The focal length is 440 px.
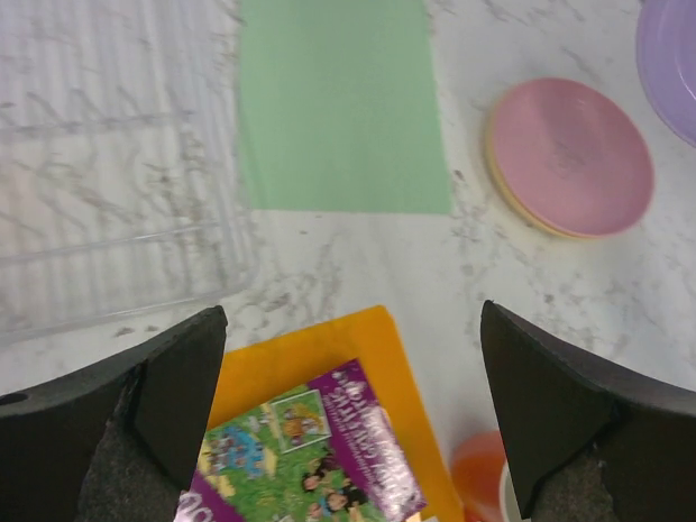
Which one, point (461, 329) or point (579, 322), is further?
point (579, 322)

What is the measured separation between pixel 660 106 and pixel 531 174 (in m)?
0.145

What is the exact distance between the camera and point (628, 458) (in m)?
0.067

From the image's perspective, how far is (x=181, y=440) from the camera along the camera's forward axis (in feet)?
0.367

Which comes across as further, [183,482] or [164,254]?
[164,254]

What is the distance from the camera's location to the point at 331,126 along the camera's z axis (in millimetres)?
453

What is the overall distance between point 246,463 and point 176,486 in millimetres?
238

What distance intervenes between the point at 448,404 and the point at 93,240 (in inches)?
13.49

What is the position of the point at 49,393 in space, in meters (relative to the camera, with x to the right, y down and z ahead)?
(-0.053, 0.024, 0.079)

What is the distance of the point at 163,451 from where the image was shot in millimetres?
102

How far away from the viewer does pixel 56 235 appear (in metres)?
0.366

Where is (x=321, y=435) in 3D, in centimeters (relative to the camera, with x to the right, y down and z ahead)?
(-2.1, 13.6, 34.4)

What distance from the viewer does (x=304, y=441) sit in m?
0.340

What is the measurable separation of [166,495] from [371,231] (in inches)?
13.59

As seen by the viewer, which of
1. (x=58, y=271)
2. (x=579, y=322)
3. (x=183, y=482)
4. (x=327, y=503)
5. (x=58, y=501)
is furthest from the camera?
(x=579, y=322)

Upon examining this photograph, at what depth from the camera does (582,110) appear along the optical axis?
51.9 cm

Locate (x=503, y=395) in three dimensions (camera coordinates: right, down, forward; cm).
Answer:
(4.4, 3.9, 12.4)

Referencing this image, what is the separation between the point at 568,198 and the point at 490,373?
0.420 metres

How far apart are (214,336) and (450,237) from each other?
0.349 m

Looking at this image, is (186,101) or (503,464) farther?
(186,101)

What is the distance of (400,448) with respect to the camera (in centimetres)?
35.4

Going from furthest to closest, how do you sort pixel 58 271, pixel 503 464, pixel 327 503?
pixel 58 271 → pixel 327 503 → pixel 503 464

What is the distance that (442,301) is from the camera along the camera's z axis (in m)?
0.431
